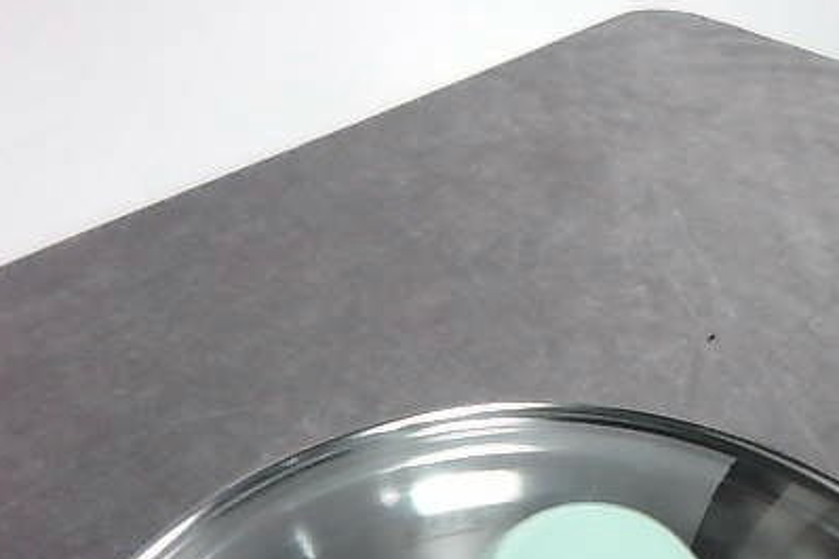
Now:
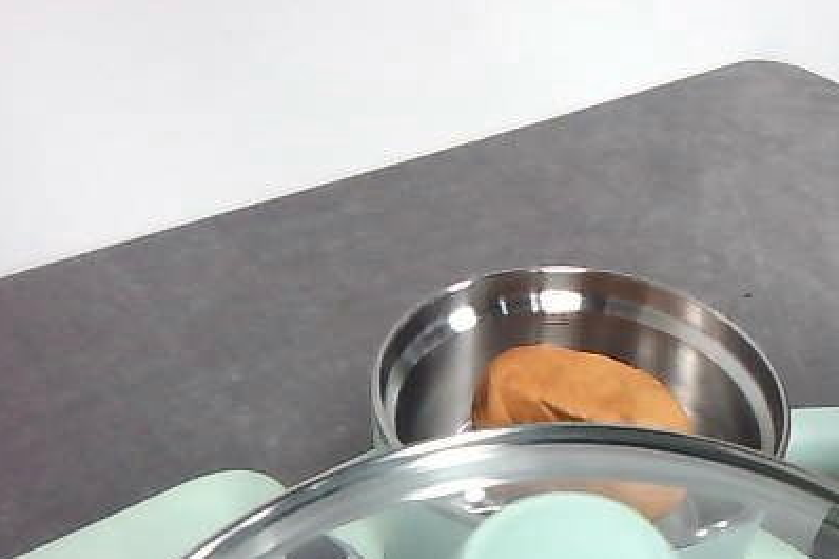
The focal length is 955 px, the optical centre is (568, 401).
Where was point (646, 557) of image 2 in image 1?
moved
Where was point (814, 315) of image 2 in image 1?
[809, 355]
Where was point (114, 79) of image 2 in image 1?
out of view
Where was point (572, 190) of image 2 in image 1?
[434, 210]
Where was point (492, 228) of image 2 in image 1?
[323, 283]
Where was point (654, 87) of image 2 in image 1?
[522, 56]
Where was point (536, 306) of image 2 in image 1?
[401, 514]
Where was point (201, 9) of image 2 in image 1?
out of view
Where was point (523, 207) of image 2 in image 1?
[367, 244]
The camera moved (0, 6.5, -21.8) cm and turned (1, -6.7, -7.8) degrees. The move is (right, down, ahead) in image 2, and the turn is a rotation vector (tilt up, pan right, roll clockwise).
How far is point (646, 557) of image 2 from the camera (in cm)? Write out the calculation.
Same point in image 1: it moved, so can't triangulate
Depth: about 10.8 cm
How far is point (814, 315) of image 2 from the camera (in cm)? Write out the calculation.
Same point in image 1: (809, 355)
Lens distortion: small
With the camera's turn undone = (809, 355) rotated by (-1, 6.7, 7.8) degrees = (935, 412)
Parallax in x = 935 - 814 = 121 px
Pixels from centre = 935 - 568 = 367 px
Depth = (focal length * move right - pixels from centre * move ahead) / parallax = (955 * 0 - 367 * (-21.8)) / 121 = (0 - (-8000.6)) / 121 = 8000.6 / 121 = 66.1 cm
